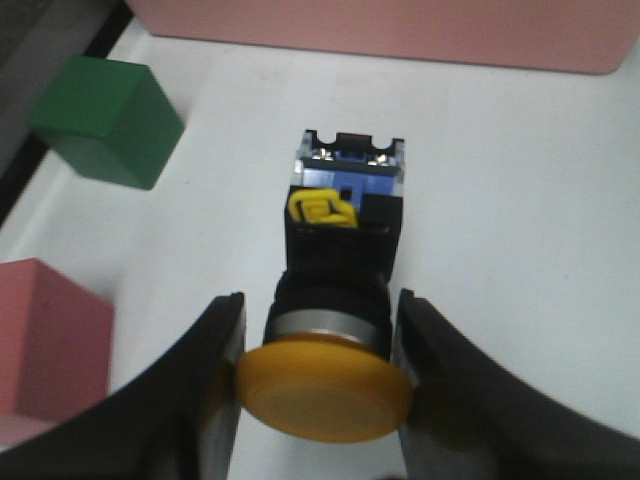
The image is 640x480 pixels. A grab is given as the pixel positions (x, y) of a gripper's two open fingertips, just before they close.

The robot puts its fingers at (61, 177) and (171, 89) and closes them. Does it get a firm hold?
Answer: Yes

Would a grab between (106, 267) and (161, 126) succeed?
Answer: No

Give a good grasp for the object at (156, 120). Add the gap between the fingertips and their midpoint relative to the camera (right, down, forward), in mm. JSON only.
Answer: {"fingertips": [[53, 169], [178, 93]], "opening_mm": 79, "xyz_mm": [-114, -49, 276]}

